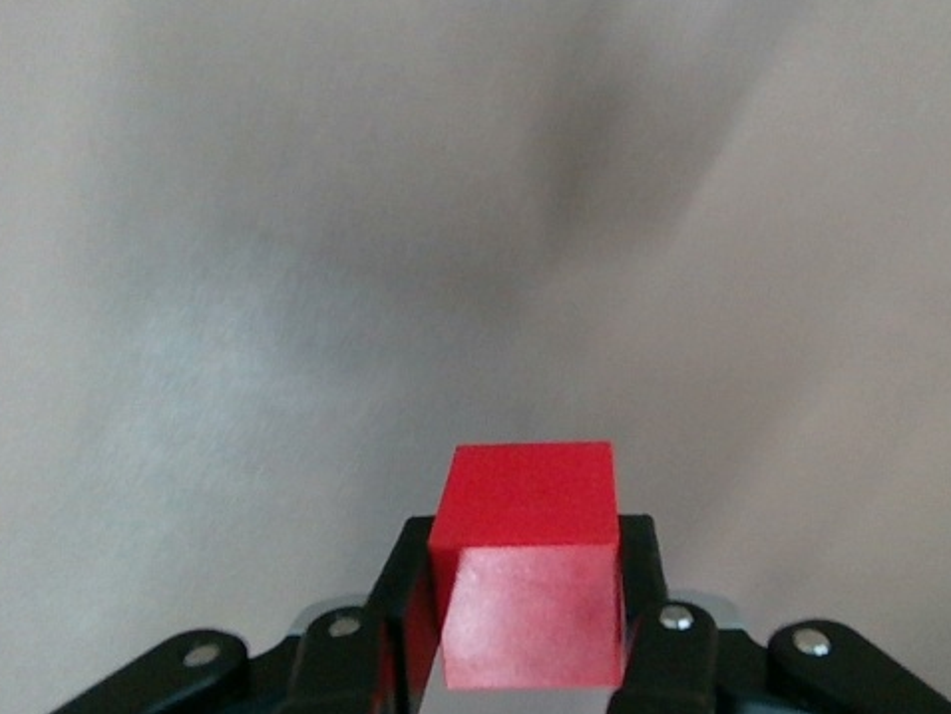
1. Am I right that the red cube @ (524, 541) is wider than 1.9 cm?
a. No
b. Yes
b
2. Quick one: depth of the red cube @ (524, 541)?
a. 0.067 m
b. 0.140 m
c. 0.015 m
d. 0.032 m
b
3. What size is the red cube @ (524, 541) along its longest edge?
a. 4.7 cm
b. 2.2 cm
a
